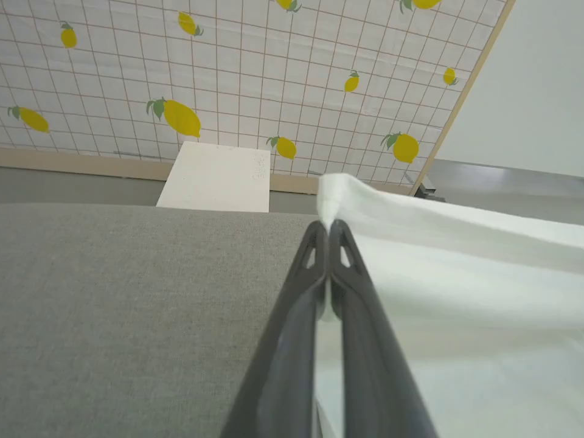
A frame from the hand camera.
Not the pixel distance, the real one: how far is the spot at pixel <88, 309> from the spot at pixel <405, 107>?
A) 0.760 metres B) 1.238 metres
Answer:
A) 0.760 metres
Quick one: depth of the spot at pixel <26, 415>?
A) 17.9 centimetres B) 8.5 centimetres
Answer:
A) 17.9 centimetres
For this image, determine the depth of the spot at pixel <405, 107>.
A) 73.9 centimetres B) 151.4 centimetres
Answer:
A) 73.9 centimetres
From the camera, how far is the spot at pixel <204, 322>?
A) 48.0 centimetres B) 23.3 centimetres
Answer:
B) 23.3 centimetres
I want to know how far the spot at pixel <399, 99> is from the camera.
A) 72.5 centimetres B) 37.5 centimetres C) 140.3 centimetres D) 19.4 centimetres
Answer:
A) 72.5 centimetres
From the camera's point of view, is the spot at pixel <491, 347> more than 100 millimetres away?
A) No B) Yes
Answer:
B) Yes
